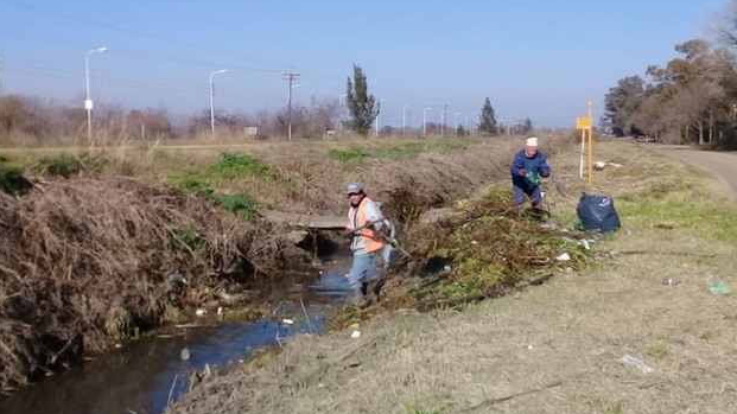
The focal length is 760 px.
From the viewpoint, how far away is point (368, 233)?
10.1 meters

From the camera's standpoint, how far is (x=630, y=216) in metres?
14.2

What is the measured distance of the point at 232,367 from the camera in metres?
8.69

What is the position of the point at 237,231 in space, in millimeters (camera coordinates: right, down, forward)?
(-2439, 467, 14285)

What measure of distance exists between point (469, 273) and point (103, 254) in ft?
17.2

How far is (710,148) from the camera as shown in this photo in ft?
185

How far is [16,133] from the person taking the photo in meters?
30.3

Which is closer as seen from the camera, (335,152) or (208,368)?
(208,368)

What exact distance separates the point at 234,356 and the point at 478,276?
10.5 ft

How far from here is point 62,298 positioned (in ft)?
32.4

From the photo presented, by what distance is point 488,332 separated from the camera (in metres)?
6.93

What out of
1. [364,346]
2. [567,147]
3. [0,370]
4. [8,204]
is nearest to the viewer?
[364,346]

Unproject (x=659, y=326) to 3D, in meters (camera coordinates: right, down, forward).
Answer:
(2.62, 1.08, 6.83)

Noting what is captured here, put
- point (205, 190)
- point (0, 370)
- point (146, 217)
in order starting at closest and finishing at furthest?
1. point (0, 370)
2. point (146, 217)
3. point (205, 190)

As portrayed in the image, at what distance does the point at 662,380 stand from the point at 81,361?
697 centimetres

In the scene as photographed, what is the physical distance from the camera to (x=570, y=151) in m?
44.6

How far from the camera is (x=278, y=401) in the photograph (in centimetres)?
602

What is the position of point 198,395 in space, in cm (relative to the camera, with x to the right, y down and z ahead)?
(-152, 169, 681)

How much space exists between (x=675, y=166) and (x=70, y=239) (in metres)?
23.6

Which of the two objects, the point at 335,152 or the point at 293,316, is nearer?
the point at 293,316

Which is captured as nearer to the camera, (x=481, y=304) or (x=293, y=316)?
(x=481, y=304)

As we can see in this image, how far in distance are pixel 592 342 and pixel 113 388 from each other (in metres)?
5.41

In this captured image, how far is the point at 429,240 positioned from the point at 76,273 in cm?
541
